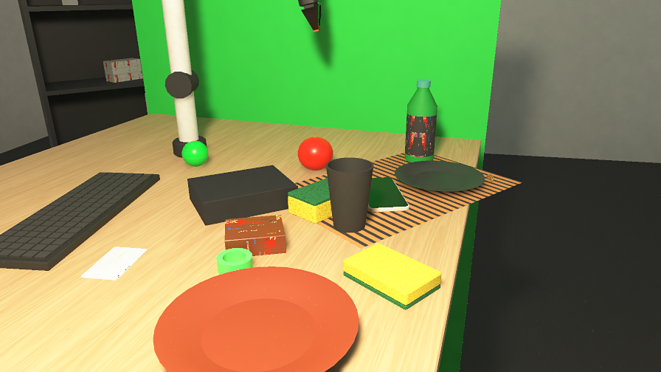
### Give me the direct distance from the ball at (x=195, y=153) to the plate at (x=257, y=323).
Around 58.0 centimetres

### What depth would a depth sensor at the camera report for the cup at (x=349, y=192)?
Around 75.6 centimetres

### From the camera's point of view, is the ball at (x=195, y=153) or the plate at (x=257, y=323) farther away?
The ball

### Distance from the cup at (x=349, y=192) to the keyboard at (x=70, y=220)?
Around 45.8 centimetres

